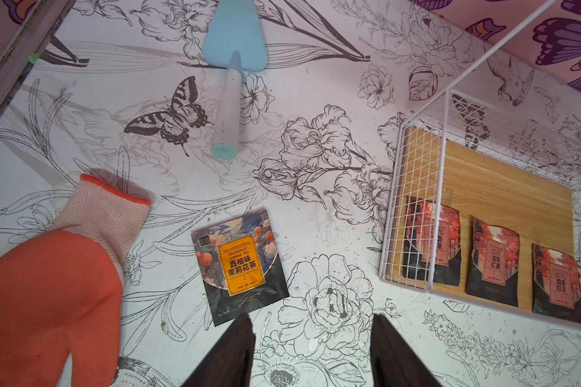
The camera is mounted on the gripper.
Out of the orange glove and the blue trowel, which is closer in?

the orange glove

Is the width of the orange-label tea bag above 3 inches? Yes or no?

no

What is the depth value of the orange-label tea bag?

~9.2 inches

